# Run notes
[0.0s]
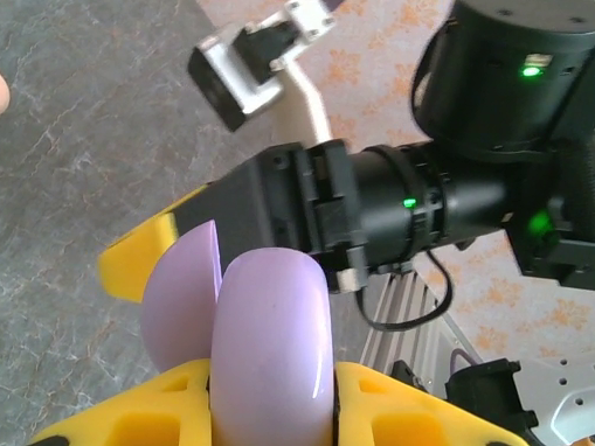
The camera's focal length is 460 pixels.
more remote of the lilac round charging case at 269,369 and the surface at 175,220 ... the surface at 175,220
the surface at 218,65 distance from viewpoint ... 197 millimeters
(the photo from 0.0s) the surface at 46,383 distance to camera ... 260 millimeters
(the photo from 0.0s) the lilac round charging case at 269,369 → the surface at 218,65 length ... 161 millimeters
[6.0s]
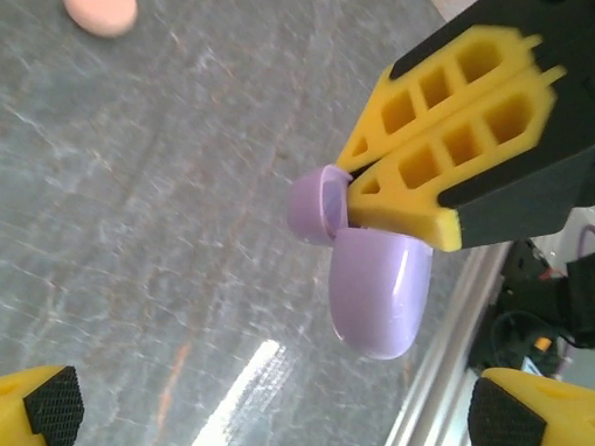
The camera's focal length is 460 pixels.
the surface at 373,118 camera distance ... 137 millimeters
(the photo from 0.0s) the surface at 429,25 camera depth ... 607 millimeters
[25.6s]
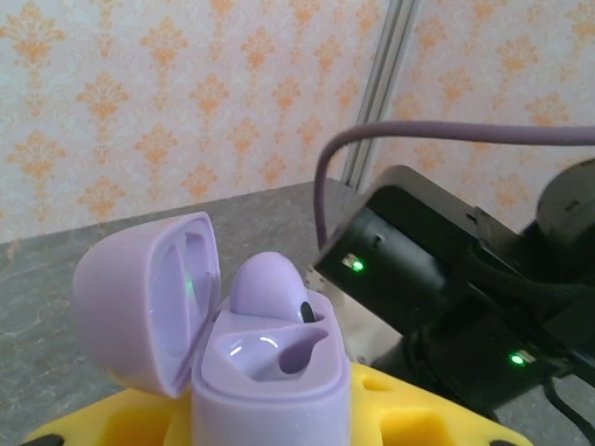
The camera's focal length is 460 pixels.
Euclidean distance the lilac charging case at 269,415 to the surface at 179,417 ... 24 millimeters
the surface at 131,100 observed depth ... 520 millimeters
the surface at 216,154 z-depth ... 650 millimeters
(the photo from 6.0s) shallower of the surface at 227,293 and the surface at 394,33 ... the surface at 227,293
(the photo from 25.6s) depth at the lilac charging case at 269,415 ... 50 millimeters
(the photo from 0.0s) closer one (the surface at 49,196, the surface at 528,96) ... the surface at 528,96
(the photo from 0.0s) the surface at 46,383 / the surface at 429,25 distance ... 589 millimeters
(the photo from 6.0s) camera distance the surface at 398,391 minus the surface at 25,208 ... 143 millimeters
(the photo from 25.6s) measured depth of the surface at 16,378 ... 346 millimeters
